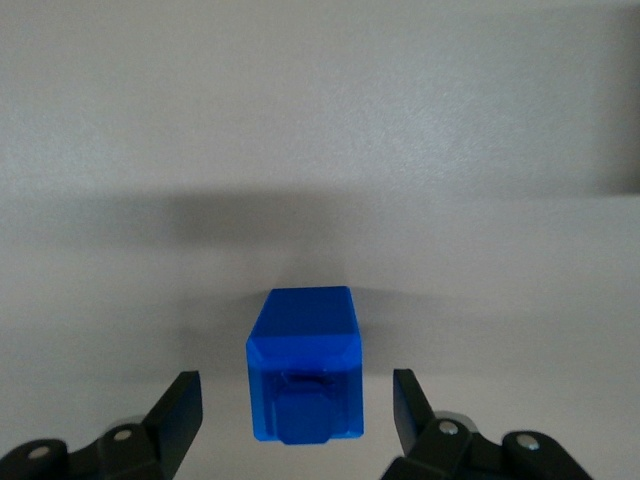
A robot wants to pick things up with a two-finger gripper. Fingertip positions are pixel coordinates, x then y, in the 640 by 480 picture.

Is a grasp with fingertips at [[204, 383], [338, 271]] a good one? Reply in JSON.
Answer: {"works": false, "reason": "slips"}

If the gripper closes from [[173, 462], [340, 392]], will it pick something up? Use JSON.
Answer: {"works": false, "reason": "finger_hits_object"}

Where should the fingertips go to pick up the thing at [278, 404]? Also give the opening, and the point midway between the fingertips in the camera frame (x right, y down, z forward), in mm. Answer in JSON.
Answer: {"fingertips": [[231, 367], [382, 358]], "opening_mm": 67, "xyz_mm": [-8, 54, 170]}

